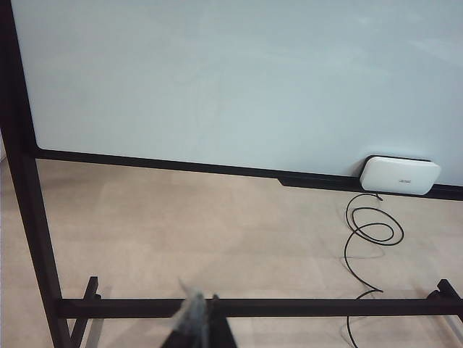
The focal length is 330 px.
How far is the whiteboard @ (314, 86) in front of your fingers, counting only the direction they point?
Close to 16.4 in.

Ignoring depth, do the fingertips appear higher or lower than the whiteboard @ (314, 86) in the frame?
In the frame, the fingertips appear lower than the whiteboard @ (314, 86).

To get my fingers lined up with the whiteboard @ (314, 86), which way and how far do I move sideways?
Just about 4.6 in right.

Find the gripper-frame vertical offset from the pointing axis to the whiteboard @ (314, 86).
It's 1.6 in down in the gripper's frame.

